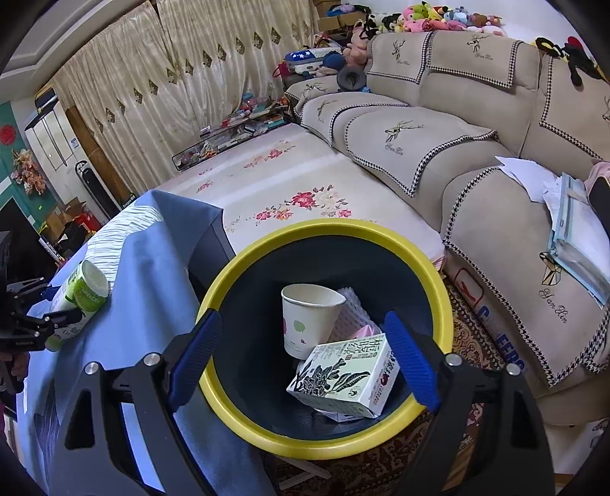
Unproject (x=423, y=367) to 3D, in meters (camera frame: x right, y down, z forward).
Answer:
(0.045, 0.043, 0.071)

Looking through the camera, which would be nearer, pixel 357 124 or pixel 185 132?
pixel 357 124

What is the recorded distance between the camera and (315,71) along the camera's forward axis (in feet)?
5.156

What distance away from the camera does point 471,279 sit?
644 millimetres

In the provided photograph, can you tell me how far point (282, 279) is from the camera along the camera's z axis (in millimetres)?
284

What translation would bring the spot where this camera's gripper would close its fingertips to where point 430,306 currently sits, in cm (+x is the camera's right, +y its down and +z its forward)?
(10.9, 1.2, 4.7)

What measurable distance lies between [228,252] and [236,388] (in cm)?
34.2

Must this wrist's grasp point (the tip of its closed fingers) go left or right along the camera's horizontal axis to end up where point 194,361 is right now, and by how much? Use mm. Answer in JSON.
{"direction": "left", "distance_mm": 44}

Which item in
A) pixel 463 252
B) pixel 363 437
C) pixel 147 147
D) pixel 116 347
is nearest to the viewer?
pixel 363 437

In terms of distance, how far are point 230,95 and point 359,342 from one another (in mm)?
2745

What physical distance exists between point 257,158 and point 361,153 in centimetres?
92.0

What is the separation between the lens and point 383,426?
11.8 centimetres

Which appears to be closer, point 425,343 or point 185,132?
point 425,343

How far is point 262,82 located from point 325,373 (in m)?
2.778

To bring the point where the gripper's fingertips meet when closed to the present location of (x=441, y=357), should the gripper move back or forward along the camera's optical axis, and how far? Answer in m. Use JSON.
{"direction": "back", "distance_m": 0.057}

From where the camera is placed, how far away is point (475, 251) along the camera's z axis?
53.8 cm

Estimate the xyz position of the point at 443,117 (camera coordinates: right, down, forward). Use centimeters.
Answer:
(67.4, -63.2, 83.2)

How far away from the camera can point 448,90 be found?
2.824ft

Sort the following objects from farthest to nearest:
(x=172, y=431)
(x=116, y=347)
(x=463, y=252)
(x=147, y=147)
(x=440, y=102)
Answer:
(x=147, y=147) > (x=440, y=102) > (x=463, y=252) > (x=116, y=347) > (x=172, y=431)

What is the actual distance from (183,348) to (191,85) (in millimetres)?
2787

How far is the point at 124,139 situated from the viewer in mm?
1857

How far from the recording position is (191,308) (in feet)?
0.748

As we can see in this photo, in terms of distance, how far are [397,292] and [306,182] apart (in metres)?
1.089

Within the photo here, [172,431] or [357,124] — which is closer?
[172,431]

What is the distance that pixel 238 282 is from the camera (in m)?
0.255

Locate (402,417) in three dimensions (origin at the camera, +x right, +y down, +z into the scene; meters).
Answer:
(0.067, 0.112, 0.117)

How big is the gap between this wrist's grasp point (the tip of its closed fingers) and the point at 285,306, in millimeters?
151
